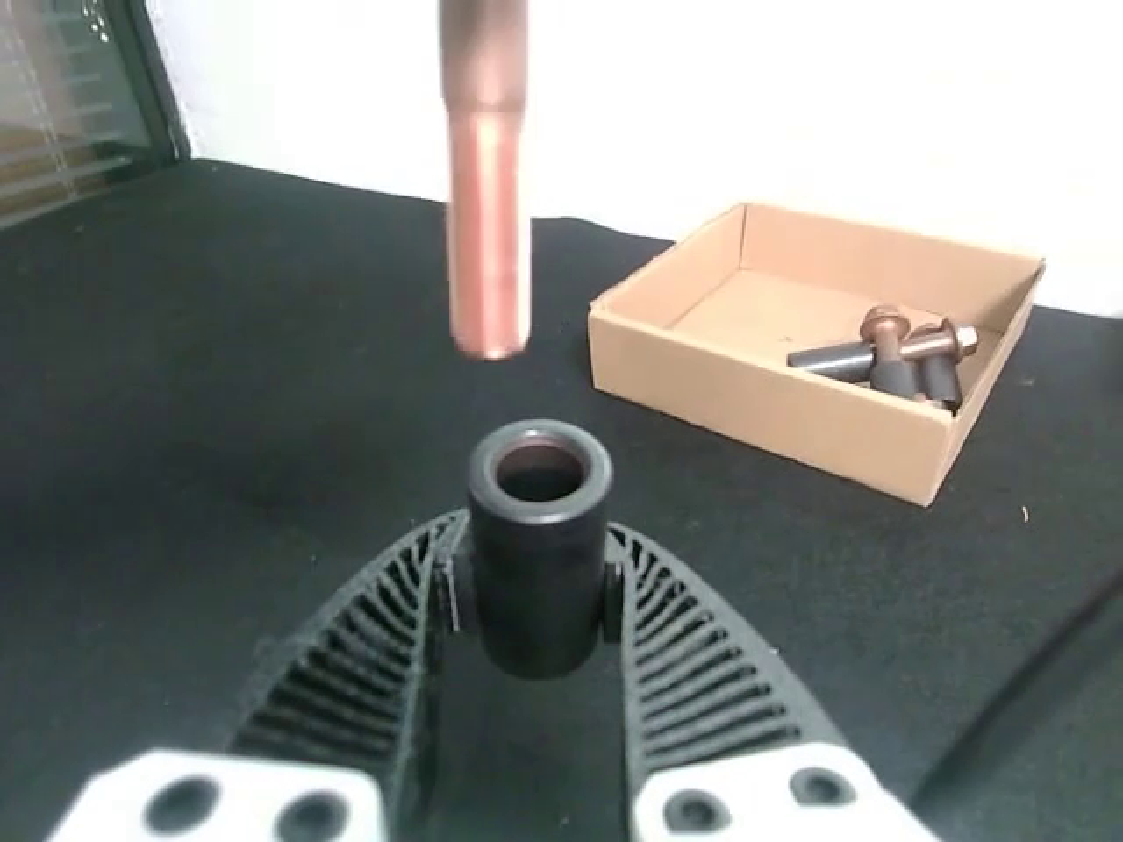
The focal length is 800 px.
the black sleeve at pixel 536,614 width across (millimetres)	24
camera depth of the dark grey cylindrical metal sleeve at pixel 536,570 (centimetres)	10.7
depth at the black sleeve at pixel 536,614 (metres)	0.114
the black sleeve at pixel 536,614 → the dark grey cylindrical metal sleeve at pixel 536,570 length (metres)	0.010
